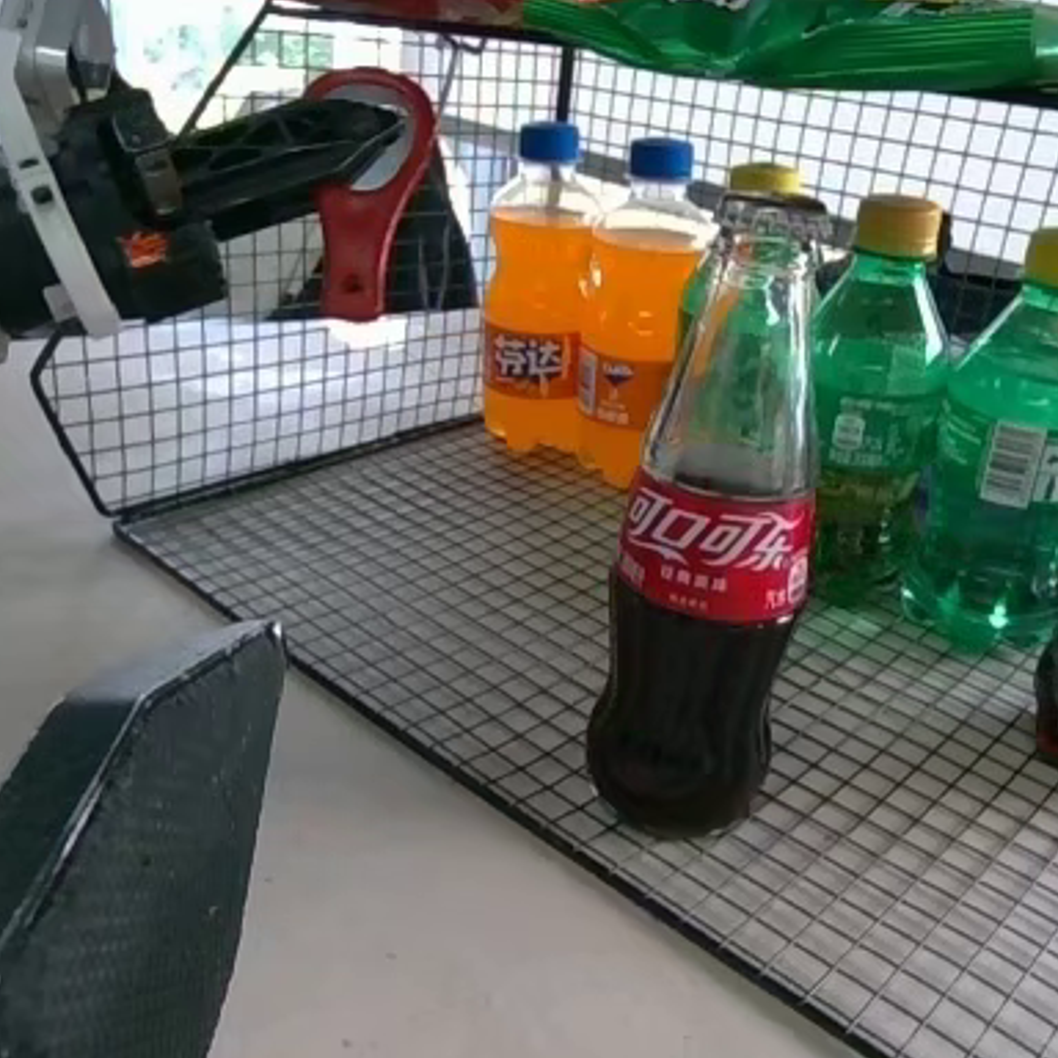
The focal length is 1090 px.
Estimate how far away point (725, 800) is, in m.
0.293
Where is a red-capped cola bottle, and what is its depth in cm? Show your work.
Position in the image: (717, 527)
Edges: (653, 830), (795, 201)
Apparent span = sqrt((795 - 653)^2 + (830 - 201)^2) = 645 px
Real span ≈ 16.8 cm
Depth = focal length * real span / apparent span = 1090 * 16.8 / 645 = 28.4 cm
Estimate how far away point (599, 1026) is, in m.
0.259
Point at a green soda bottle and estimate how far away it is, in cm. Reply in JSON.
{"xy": [1029, 417], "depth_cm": 37.0}
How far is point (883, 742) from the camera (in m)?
0.365
